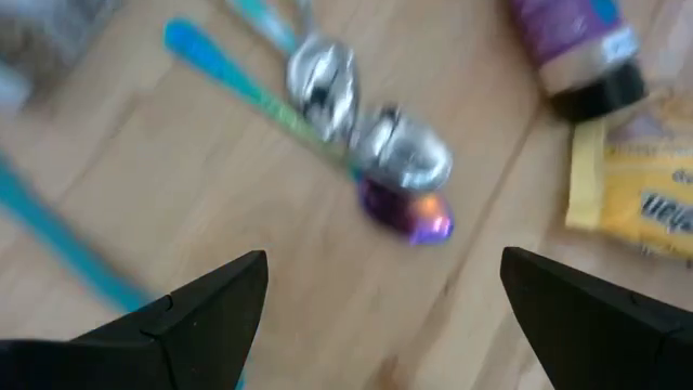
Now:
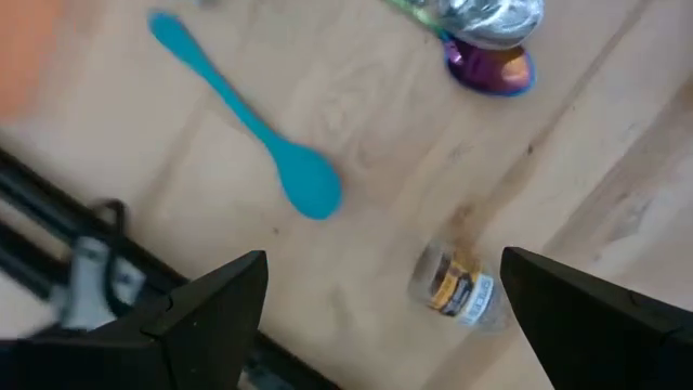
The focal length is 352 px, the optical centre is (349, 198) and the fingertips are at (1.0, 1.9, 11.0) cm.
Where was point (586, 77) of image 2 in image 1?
[484, 215]
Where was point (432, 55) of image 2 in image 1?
[344, 193]
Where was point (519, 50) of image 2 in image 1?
[436, 197]
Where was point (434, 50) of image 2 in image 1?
[345, 188]
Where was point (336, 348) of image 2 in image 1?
out of view
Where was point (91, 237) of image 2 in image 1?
out of view
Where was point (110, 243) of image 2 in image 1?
out of view
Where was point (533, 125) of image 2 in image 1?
[447, 264]
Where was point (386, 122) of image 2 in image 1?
[296, 267]
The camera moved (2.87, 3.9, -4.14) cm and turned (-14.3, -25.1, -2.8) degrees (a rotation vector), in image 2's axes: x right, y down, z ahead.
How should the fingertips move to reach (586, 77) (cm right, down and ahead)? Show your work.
Match in image 1: (484, 215)
Lens distortion: small
Without the rotation = (484, 215) rotated by (14.3, 25.1, 2.8) degrees = (722, 129)
Shift in x = 722 - 586 = 136 px
Pixels from centre = 722 - 349 = 373 px
Depth = (focal length * move right - pixels from centre * move ahead) / shift = (352 * 2.87 - 373 * (-4.14)) / 136 = (1010.24 - (-1544.22)) / 136 = 2554.46 / 136 = 18.8 cm
Right of the camera = (x - centre x) * depth / focal length = (586 - 349) * 18.8 / 352 = 12.7 cm
Down from the camera = (y - centre y) * depth / focal length = (77 - 198) * 18.8 / 352 = -6.5 cm
Offset = (right, down, depth) - fingertips = (12.7, -6.5, 18.8) - (1.0, 1.9, 11.0) = (11.7, -8.4, 7.8) cm
Would the fingertips close on that exact spot? no
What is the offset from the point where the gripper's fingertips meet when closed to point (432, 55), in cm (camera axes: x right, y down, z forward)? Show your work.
Match in image 1: (344, 193)
Lens distortion: small
Without the rotation = (344, 193) rotated by (14.3, 25.1, 2.8) degrees = (514, 100)
Shift in x = 514 - 432 = 82 px
Pixels from centre = 514 - 349 = 165 px
Depth = (focal length * move right - pixels from centre * move ahead) / shift = (352 * 2.87 - 165 * (-4.14)) / 82 = (1010.24 - (-683.1)) / 82 = 1693.34 / 82 = 20.7 cm
Right of the camera = (x - centre x) * depth / focal length = (432 - 349) * 20.7 / 352 = 4.9 cm
Down from the camera = (y - centre y) * depth / focal length = (55 - 198) * 20.7 / 352 = -8.4 cm
Offset = (right, down, depth) - fingertips = (4.9, -8.4, 20.7) - (1.0, 1.9, 11.0) = (3.9, -10.3, 9.7) cm
Would the fingertips close on that exact spot? no
